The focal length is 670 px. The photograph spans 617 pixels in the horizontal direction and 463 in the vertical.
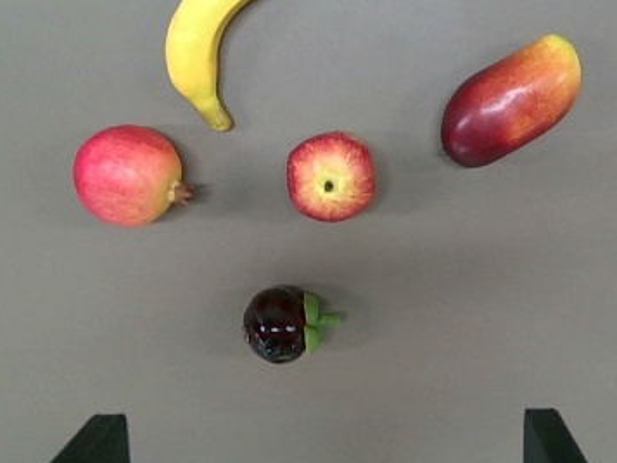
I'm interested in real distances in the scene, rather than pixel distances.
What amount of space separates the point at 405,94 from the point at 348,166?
3.43 inches

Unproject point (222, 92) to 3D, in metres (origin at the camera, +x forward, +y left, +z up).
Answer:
(0.536, 0.068, 0.111)

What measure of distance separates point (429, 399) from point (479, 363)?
2.20 inches

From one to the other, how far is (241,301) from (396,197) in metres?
0.161

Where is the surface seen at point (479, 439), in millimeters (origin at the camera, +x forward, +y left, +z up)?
(607, -155, -187)

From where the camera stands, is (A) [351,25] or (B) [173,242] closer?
(A) [351,25]

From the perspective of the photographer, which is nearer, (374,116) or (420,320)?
(374,116)

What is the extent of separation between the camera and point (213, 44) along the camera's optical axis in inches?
19.72

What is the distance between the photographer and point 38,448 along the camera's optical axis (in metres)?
0.654

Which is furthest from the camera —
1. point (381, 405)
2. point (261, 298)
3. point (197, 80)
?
point (381, 405)

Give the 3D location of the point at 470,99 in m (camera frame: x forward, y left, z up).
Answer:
(0.470, -0.118, 0.095)

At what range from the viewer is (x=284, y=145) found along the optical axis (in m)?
0.544

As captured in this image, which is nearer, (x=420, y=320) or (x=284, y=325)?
(x=284, y=325)

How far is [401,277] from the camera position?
22.35 inches

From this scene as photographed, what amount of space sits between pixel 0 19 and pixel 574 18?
44.9cm

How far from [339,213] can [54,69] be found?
0.845 feet

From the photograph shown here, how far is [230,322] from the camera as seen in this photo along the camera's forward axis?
596mm

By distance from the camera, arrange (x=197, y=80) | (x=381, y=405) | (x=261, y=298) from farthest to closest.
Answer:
(x=381, y=405) → (x=261, y=298) → (x=197, y=80)

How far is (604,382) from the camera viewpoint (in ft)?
1.898

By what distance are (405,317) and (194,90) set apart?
25.6 centimetres

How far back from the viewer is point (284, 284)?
0.579 metres

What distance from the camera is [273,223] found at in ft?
1.853

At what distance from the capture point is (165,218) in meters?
0.573
